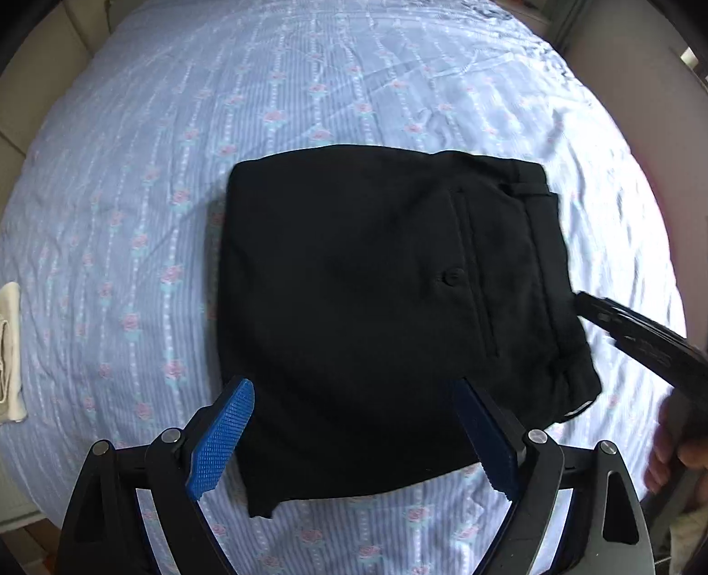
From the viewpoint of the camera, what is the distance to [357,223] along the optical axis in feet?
0.70

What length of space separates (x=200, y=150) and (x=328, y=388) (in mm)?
276

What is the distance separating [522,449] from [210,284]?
0.23 m

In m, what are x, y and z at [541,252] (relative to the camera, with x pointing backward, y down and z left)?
(-0.215, -0.034, -0.170)

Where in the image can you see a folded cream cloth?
(8, 354)

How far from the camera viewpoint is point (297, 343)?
19.2 cm

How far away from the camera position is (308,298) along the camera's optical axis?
7.90 inches

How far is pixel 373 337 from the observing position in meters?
0.20

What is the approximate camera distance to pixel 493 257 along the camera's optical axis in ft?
0.69

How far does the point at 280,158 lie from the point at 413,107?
17.2cm

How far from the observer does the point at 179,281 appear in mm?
213

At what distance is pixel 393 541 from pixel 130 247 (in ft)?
1.24

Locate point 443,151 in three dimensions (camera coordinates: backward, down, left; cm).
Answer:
(-24.1, -13.2, -8.5)

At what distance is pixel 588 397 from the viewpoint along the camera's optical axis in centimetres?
17.7

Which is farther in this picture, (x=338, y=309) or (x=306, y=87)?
(x=306, y=87)

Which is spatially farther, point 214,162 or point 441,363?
point 214,162

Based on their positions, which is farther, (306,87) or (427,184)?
(306,87)

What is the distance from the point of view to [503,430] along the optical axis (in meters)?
0.07
